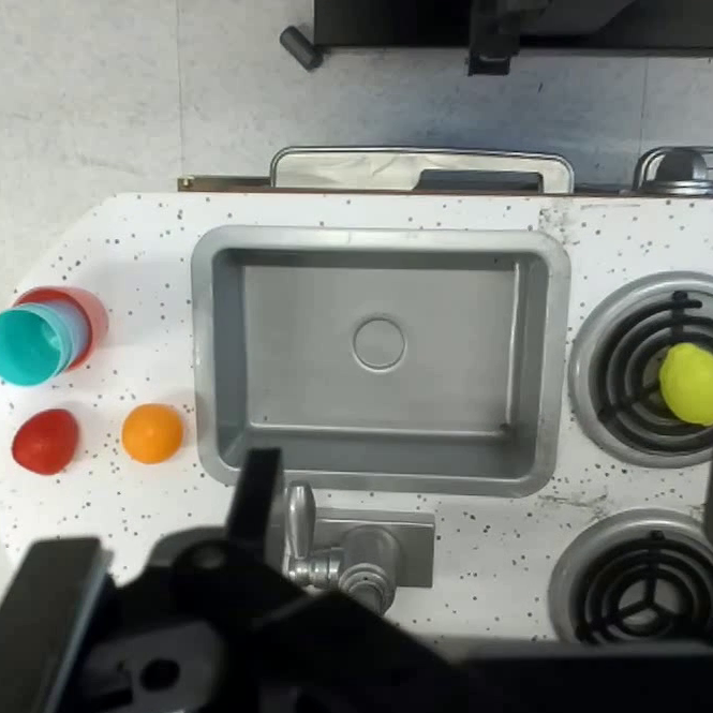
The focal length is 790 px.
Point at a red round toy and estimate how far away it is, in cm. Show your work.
Position in the image: (46, 440)
Edges: (31, 472), (63, 408)
Apparent span = √((63 - 31)² + (472 - 408)²) = 72 px
True span ≈ 4.8 cm
Distance from the camera = focal length · true span / apparent span = 790 · 4.8 / 72 = 52.7 cm
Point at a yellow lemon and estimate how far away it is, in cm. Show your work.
Position in the image: (696, 384)
Edges: (685, 423), (707, 350)
Apparent span = √((707 - 685)² + (423 - 350)²) = 76 px
True span ≈ 4.7 cm
Distance from the camera = focal length · true span / apparent span = 790 · 4.7 / 76 = 48.9 cm
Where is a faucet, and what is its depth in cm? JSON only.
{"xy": [366, 553], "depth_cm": 52.1}
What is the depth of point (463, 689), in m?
0.08
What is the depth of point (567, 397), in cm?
53.6
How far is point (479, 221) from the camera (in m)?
0.51
